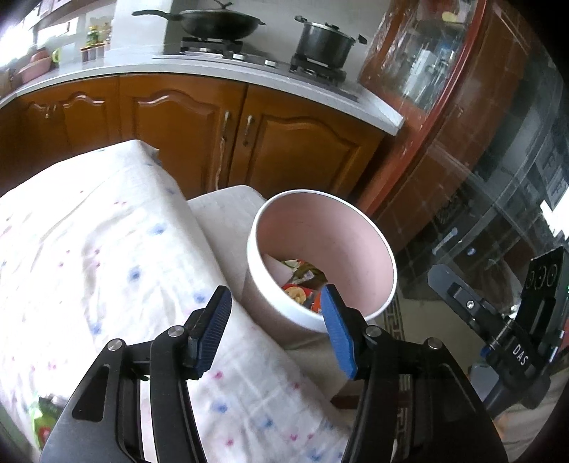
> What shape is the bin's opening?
round
> Is distance camera to the cloth-covered table at 106,249 smaller than 30 cm? Write 1 for yes and 0 for no.
1
> Distance of the bin at 355,228 from the lens?
Approx. 33.8 cm.
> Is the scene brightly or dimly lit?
brightly lit
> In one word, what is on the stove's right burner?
pot
> Please compute the straight-line distance between the bin at 355,228 and the cloth-covered table at 106,249.
Approx. 35.3 cm.
